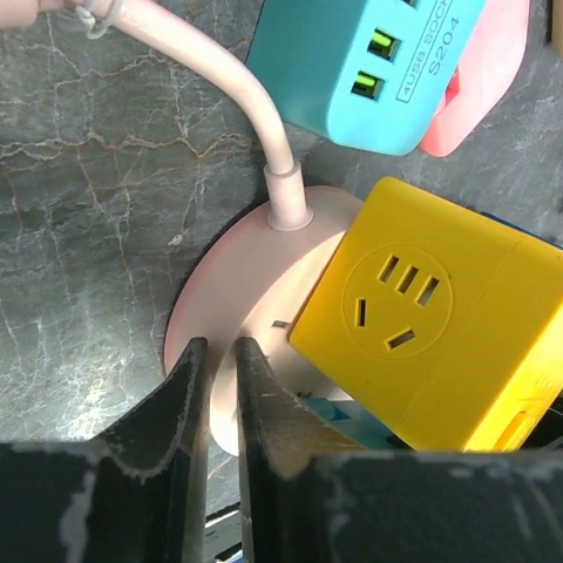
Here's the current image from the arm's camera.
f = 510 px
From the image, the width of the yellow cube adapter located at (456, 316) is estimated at 0.068 metres.
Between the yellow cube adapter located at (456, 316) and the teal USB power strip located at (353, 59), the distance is 0.064 metres.
